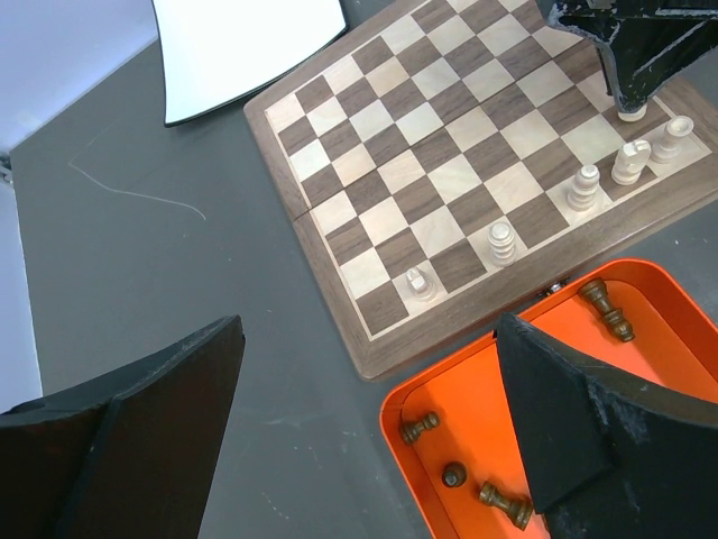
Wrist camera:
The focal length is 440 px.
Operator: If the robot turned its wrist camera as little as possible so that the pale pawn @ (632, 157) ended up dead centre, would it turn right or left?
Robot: right
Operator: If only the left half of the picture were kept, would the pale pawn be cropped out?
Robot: yes
